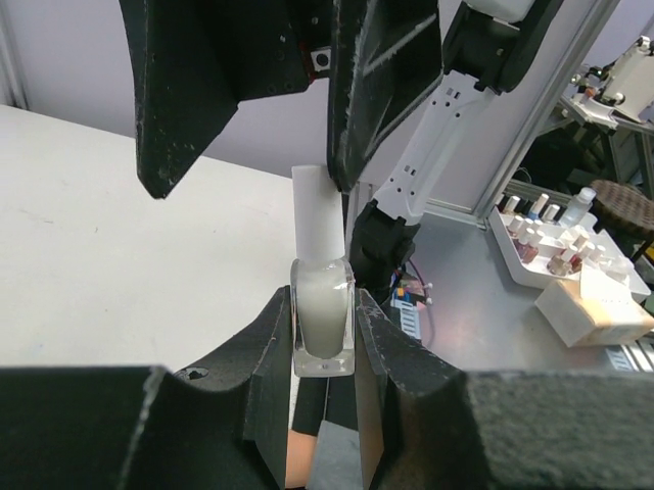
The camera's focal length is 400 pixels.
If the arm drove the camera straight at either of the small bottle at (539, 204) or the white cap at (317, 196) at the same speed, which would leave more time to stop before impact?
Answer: the small bottle
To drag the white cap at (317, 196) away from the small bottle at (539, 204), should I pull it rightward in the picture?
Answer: no
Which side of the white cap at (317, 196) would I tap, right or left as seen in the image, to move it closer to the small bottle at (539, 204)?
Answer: left
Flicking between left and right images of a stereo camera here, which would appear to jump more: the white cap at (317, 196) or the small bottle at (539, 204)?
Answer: the white cap
